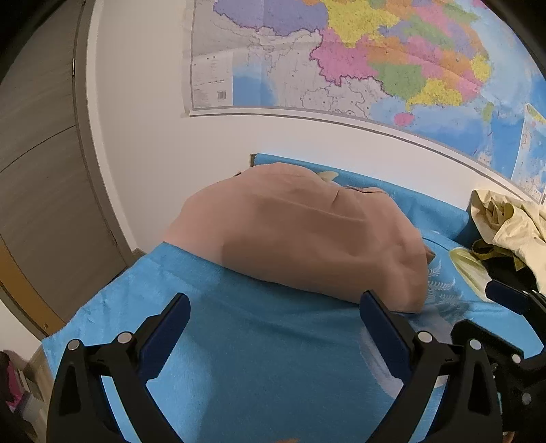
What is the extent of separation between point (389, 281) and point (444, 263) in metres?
0.156

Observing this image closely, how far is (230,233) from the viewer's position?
0.780 ft

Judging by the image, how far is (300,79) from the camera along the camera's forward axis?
1.044ft

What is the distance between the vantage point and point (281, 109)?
1.204 feet

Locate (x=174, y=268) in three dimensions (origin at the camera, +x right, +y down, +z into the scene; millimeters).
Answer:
(-115, 45, 224)

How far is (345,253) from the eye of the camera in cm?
20.8

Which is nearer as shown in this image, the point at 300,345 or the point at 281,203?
the point at 300,345

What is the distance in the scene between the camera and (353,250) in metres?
0.212

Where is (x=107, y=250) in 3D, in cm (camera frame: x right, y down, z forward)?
(-85.0, 10.5, 82.7)

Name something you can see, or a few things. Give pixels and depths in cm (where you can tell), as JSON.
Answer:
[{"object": "crumpled cream garment", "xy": [508, 224]}, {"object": "blue flowered bedspread", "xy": [266, 357], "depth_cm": 15.6}, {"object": "large wall map", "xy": [358, 61], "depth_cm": 25.4}, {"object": "folded tan garment", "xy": [300, 238], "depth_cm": 21.8}]

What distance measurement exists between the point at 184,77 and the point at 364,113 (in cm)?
43.2

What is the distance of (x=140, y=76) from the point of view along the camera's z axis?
1.368ft

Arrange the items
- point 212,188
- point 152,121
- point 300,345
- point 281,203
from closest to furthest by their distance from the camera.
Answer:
point 300,345 → point 281,203 → point 212,188 → point 152,121

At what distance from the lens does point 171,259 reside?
23.3 cm

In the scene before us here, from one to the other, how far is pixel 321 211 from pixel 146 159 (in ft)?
2.076

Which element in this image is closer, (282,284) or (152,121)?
(282,284)

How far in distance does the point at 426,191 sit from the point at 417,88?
198 millimetres

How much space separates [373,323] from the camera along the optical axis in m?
0.087
